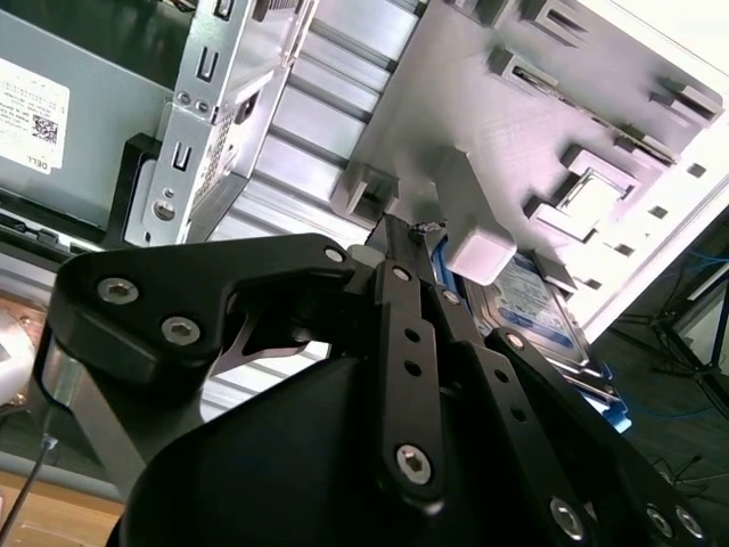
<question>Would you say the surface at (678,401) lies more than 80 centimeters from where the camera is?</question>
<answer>yes</answer>
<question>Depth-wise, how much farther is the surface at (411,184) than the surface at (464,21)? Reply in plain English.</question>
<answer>By about 6.1 centimeters.</answer>
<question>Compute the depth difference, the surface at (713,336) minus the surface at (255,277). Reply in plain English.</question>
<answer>The surface at (713,336) sits 117.9 centimeters further back.</answer>
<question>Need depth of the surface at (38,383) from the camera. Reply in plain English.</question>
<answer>8.0 centimeters or so.</answer>
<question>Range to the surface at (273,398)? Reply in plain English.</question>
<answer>Roughly 7.3 centimeters.</answer>
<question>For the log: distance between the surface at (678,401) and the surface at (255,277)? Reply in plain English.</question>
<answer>approx 192.8 centimeters</answer>
